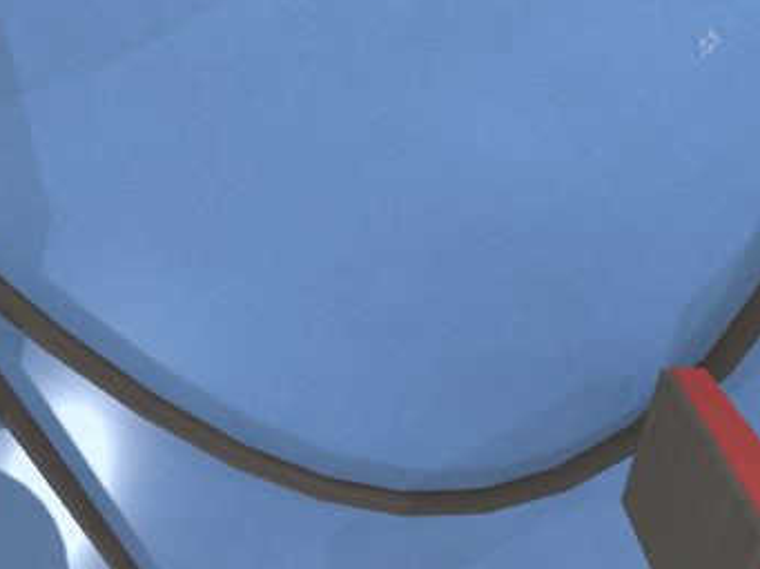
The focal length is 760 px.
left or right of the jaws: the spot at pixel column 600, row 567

right

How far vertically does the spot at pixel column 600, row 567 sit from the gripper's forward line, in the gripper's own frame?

down: 0.036m

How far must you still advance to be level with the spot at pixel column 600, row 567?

~0.006m

